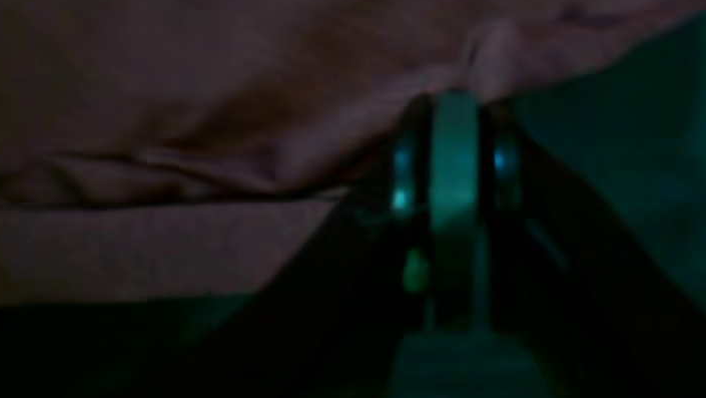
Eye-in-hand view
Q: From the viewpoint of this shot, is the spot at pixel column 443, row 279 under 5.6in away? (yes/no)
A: Yes.
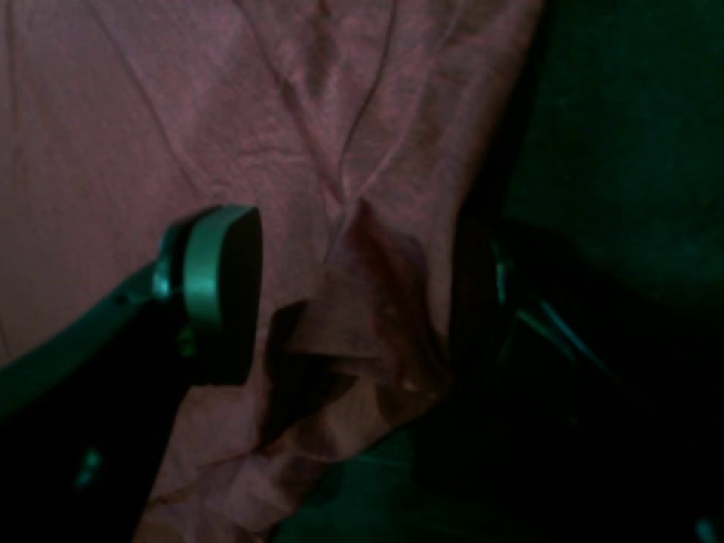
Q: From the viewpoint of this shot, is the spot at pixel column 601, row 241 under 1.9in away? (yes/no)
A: No.
